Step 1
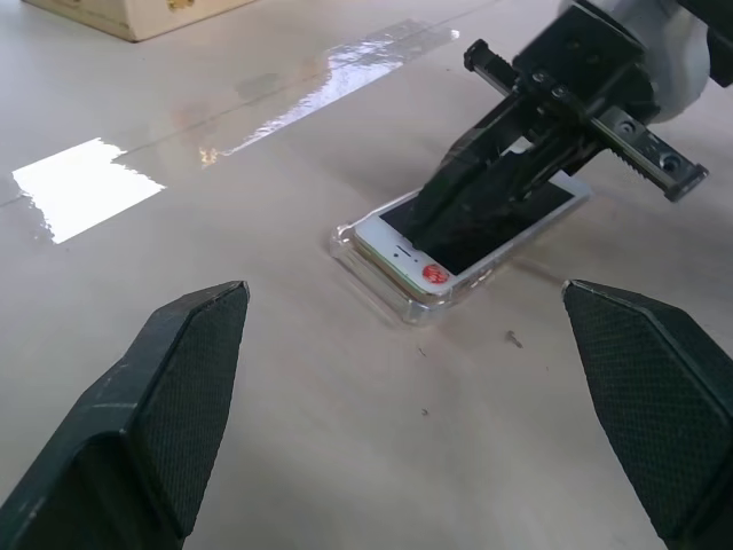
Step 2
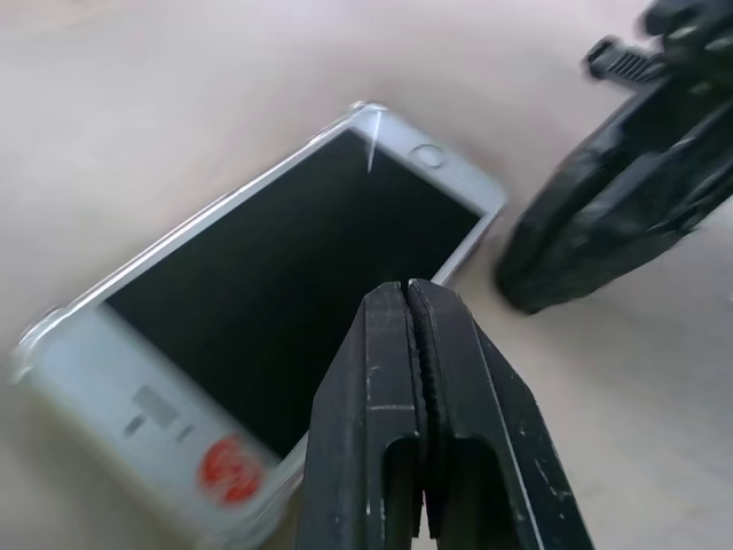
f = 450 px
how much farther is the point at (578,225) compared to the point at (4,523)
roughly 3.3 cm
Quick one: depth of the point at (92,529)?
roughly 7.8 cm
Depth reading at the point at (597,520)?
roughly 9.9 cm
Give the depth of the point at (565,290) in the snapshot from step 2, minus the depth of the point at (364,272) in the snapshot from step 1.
-7.4 cm
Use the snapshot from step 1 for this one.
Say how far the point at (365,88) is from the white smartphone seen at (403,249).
roughly 16.8 cm
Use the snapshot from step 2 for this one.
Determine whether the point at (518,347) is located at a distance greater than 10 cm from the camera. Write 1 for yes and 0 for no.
1
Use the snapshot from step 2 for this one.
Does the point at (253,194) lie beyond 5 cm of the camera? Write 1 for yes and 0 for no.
1
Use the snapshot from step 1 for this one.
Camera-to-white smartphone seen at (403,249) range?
roughly 19.6 cm
